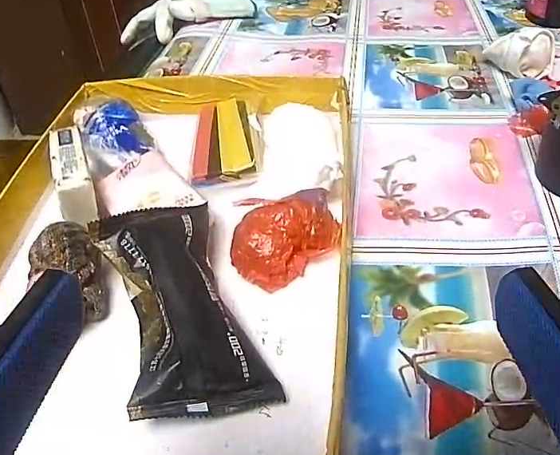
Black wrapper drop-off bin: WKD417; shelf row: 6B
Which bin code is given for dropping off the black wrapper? The drop-off bin for the black wrapper is WKD417.
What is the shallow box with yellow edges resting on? It is resting on a table covered with a colorful patterned tablecloth.
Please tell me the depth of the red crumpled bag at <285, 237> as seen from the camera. Close to 0.273 m.
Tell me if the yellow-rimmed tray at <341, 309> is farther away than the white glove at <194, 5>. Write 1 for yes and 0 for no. 0
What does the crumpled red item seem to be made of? It seems to be made of thin, shiny plastic.
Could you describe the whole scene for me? A shallow box with yellow edges holds a mix of small items, including a long black wrapper, a crumpled red bundle and some colored strips. It sits on a cloth printed with tropical drinks and pink panels with rings. Two dark blue gripper fingers reach in from the sides.
